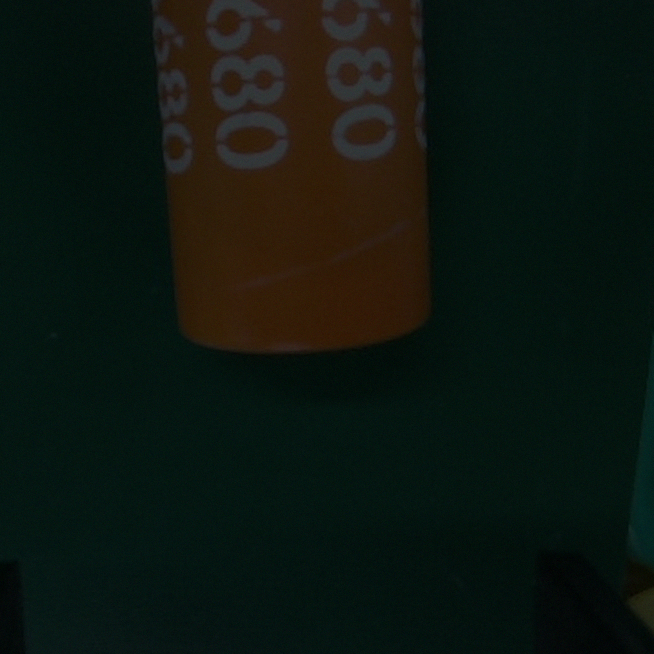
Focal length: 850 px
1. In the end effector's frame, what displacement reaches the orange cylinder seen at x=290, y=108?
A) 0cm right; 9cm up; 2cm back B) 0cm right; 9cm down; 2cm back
A
